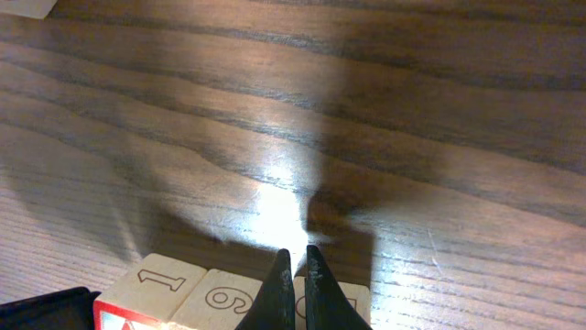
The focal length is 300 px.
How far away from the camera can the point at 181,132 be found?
111mm

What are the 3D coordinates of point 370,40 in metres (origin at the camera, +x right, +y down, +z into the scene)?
(0.024, -0.037, 0.088)

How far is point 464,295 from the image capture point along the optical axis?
0.102 meters

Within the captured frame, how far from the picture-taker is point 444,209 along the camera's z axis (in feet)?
0.314

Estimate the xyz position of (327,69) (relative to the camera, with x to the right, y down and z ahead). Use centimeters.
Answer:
(1.2, -3.0, 9.3)

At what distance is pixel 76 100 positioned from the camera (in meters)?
0.119

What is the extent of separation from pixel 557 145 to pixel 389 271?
6.4 cm

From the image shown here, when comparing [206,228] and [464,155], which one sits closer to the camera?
[464,155]

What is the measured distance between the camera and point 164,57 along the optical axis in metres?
0.105

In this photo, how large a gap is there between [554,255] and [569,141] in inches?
1.42

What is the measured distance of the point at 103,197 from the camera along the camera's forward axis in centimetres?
12.9

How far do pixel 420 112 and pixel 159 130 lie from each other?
0.093 m

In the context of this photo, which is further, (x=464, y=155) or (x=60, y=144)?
(x=60, y=144)

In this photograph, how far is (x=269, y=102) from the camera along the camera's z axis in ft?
0.329

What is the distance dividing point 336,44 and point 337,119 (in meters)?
0.023

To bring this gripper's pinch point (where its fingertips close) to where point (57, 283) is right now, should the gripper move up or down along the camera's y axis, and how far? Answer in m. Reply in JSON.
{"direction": "down", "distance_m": 0.027}

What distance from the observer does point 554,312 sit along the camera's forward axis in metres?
0.096

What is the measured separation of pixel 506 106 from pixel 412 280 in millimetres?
64

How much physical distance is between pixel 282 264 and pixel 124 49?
94 millimetres

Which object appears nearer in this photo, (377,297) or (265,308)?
(265,308)

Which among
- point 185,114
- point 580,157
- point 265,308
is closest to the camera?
point 265,308

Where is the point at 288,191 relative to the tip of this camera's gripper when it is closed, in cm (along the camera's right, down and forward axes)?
(0.0, -2.5, 1.2)

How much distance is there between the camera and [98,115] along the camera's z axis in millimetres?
118

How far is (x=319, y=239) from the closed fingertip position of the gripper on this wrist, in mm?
19

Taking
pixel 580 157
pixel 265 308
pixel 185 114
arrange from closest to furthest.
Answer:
pixel 265 308 → pixel 580 157 → pixel 185 114

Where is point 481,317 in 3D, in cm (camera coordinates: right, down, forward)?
(6.7, 5.4, 10.3)

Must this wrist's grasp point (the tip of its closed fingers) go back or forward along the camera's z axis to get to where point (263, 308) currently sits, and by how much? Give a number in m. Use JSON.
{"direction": "back", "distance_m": 0.033}
